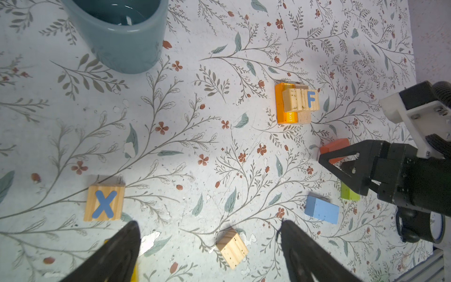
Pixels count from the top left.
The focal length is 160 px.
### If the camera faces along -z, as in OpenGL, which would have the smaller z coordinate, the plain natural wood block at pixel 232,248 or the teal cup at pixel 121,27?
the plain natural wood block

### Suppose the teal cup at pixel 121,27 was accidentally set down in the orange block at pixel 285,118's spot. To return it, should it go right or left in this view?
left

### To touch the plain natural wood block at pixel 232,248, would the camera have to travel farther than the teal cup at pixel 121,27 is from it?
yes

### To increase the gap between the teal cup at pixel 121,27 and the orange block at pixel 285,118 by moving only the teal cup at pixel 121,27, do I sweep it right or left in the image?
left

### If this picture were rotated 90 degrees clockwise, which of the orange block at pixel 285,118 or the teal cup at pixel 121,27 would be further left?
the orange block

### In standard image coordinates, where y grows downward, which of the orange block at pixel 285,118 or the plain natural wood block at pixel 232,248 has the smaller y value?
the orange block

